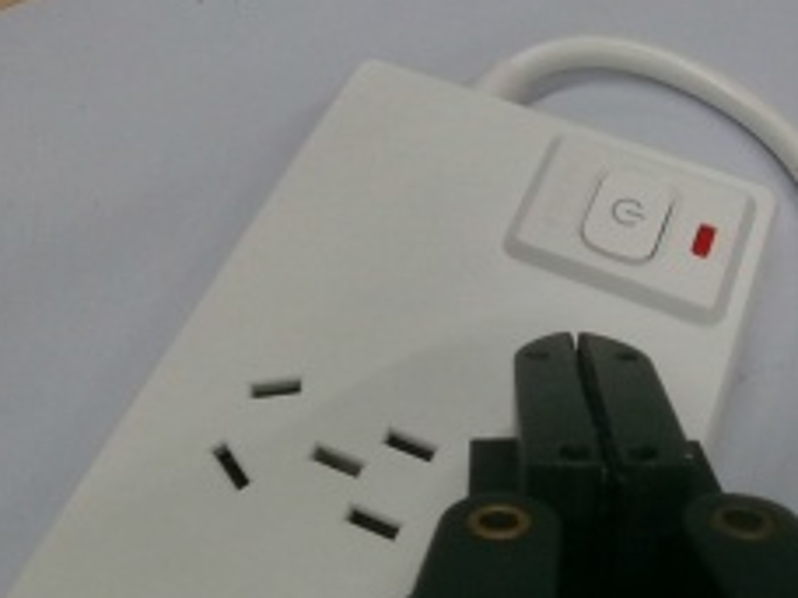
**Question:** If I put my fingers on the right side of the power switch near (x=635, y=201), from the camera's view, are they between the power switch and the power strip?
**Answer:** no

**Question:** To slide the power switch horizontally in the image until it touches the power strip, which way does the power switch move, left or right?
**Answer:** left

